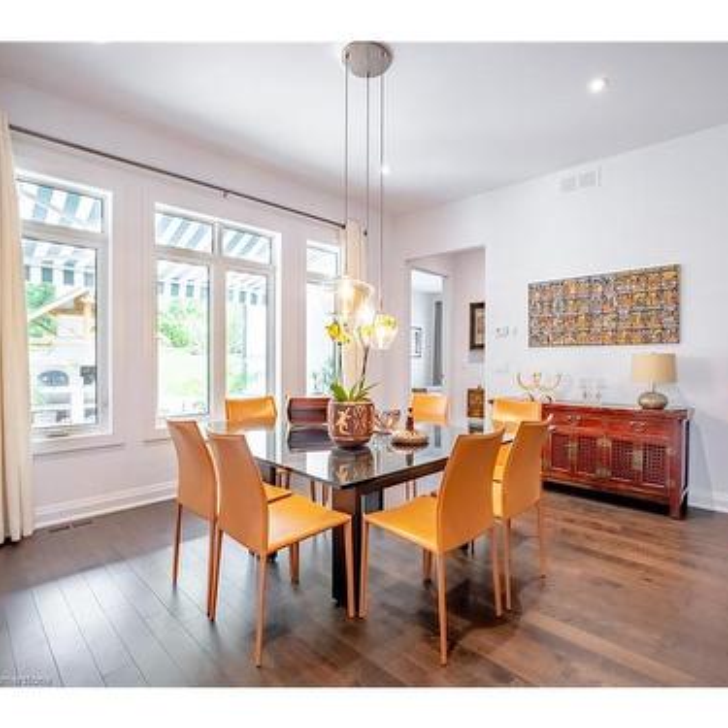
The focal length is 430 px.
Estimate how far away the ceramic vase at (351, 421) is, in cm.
226.6
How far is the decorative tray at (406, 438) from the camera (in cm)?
242.0
